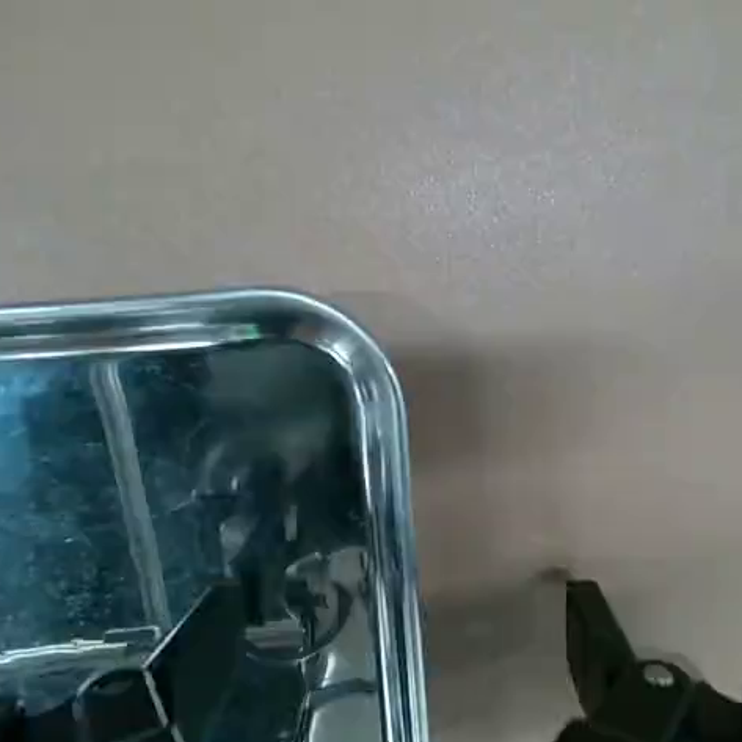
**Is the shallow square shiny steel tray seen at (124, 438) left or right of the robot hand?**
Looks like left.

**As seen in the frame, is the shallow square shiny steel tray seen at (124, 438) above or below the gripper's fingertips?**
In the frame, the shallow square shiny steel tray seen at (124, 438) is above the gripper's fingertips.

